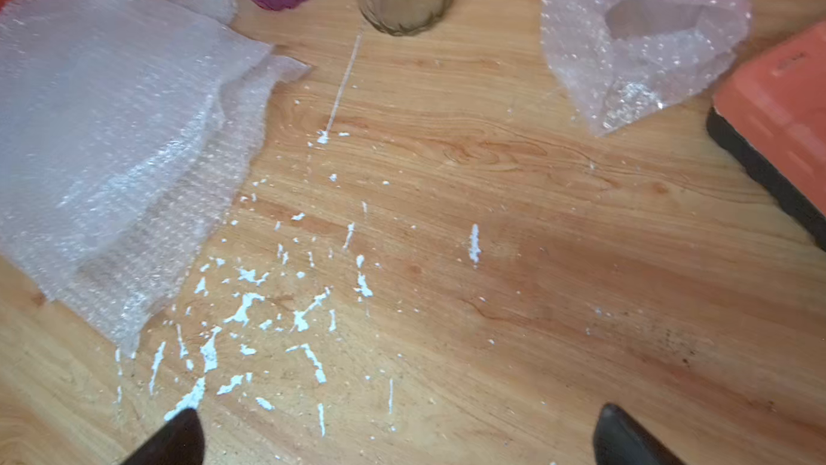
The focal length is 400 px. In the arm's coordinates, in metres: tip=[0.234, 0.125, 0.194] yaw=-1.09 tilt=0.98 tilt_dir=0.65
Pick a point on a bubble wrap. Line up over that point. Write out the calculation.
Bubble wrap: at (622, 71)
Where the gripper would land: (474, 430)
Offset right in the picture ~ 0.113 m
Offset up in the picture ~ 0.188 m
Picture right, in the arm's axes = (cos(yaw), sin(yaw)) = (cos(-1.09), sin(-1.09)) = (0.462, -0.887)
Picture up, in the arm's axes = (-sin(yaw), cos(yaw)) = (0.887, 0.462)
Move = offset right * picture right + offset up * picture up = 0.113 * (0.462, -0.887) + 0.188 * (0.887, 0.462) = (0.219, -0.013) m
New position = tip + move = (0.234, 0.125) + (0.219, -0.013) = (0.453, 0.112) m
Length of the move = sqrt(0.219**2 + (-0.013)**2) = 0.219 m
Already lined up (within 0.02 m)? 0.219 >= 0.02, so no
